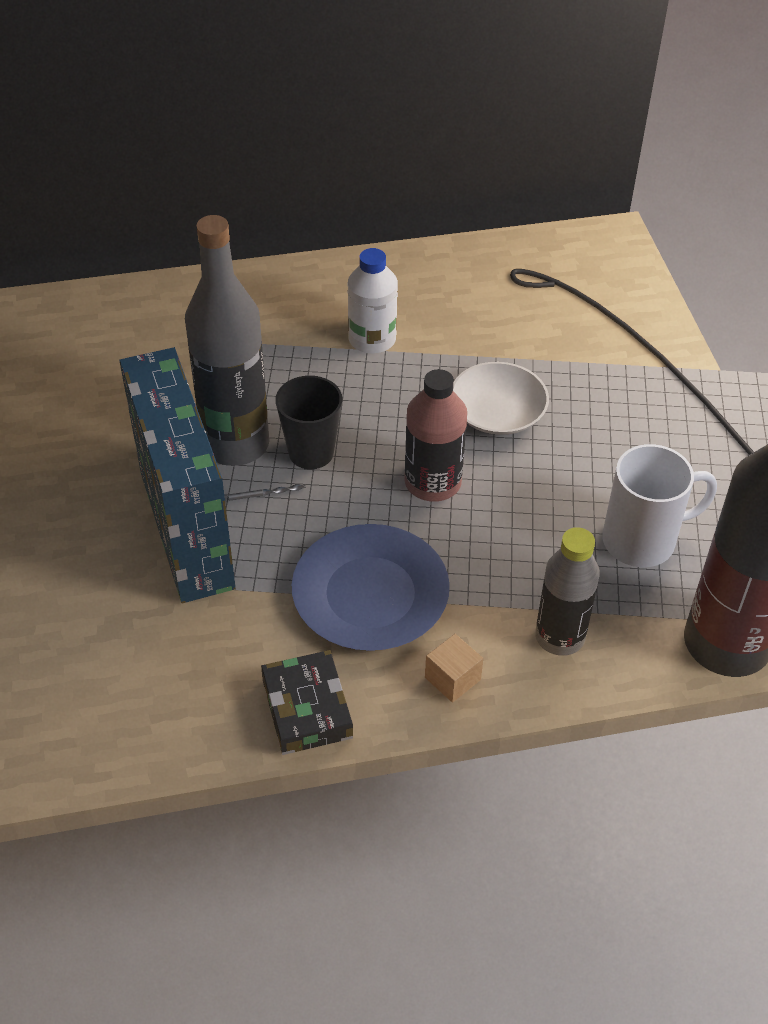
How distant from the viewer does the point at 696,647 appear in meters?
1.322

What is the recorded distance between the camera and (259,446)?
1.489 metres

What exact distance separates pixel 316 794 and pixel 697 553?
2.479 feet

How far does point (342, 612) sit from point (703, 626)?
0.355 meters

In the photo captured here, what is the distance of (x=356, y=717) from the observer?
50.71 inches

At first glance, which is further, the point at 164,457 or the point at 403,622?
the point at 403,622

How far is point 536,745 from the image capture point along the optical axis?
4.254 ft

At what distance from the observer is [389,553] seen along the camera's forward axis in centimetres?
140.7

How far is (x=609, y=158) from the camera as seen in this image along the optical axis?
5.842 ft

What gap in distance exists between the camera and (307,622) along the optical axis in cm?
133.8

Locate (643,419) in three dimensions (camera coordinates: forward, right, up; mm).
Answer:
(1546, 297, 106)

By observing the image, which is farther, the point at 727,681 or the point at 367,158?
the point at 367,158

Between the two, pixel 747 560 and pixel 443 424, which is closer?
pixel 747 560

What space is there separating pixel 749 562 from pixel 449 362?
527 millimetres

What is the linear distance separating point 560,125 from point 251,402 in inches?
23.72

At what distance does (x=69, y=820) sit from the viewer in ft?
4.022

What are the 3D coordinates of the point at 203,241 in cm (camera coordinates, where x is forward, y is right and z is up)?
(128.7, -17.2, 25.8)
